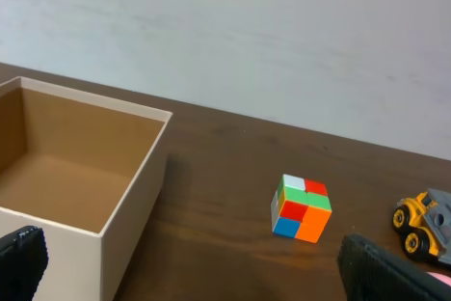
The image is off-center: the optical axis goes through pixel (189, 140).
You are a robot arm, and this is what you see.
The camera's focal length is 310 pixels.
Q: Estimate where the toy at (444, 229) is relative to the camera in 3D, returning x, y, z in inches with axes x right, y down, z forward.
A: (10.5, 3.6, 12.7)
